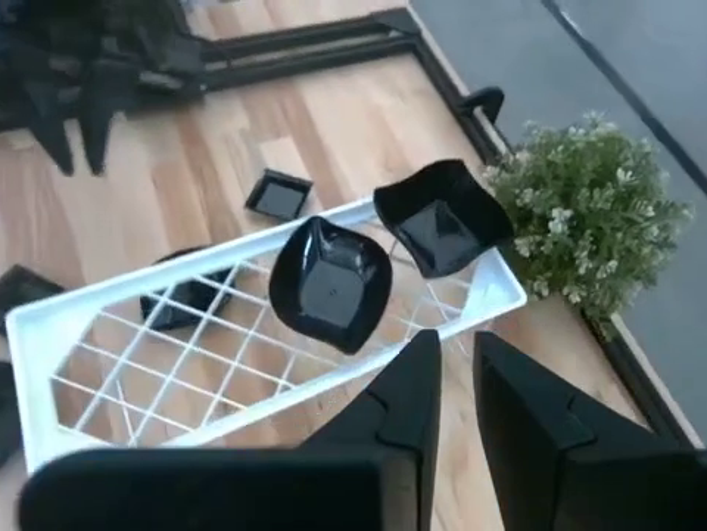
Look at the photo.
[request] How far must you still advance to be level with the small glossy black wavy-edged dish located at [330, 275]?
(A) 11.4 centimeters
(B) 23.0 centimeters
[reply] (B) 23.0 centimeters
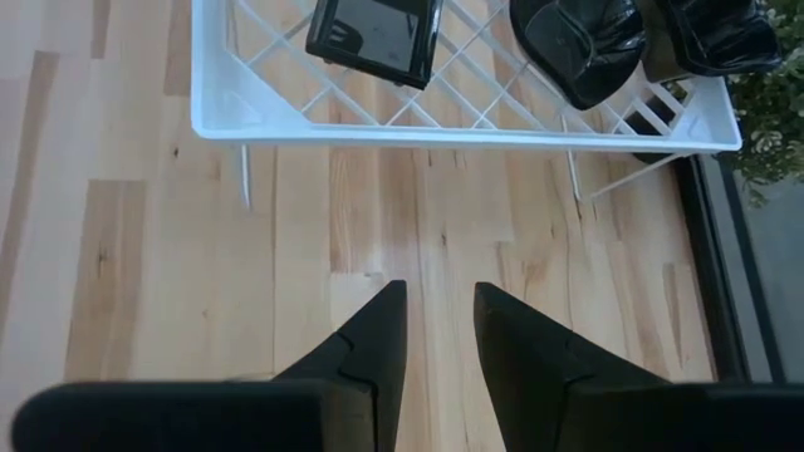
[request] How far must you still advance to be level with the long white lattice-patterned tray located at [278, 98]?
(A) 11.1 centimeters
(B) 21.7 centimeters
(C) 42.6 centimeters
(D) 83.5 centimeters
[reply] (A) 11.1 centimeters
